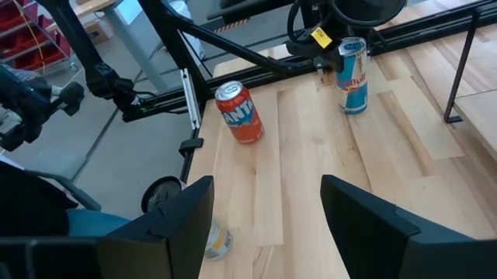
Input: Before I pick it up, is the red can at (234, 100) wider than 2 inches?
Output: yes
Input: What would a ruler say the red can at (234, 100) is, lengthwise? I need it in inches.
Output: 5.0 inches
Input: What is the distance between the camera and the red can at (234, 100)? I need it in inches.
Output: 17.7 inches
